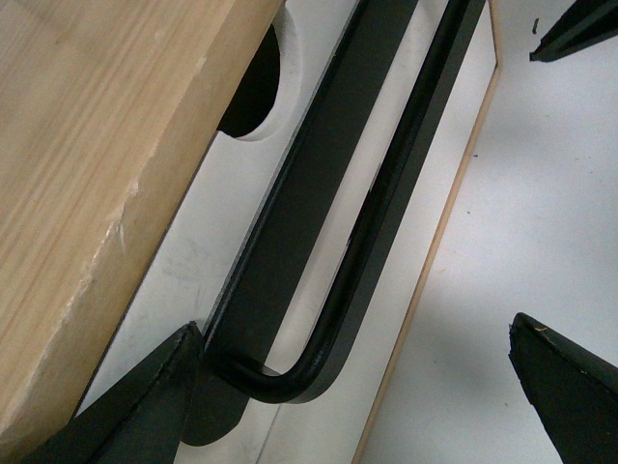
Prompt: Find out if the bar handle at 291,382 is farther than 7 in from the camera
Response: no

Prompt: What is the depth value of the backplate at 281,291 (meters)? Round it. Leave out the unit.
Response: 0.12

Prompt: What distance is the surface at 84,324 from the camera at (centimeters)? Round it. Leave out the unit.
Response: 8

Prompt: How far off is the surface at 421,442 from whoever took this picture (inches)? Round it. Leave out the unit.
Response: 9

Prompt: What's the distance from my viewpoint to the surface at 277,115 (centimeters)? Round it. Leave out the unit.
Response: 11

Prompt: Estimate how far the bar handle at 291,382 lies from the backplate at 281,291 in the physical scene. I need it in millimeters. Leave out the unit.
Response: 30

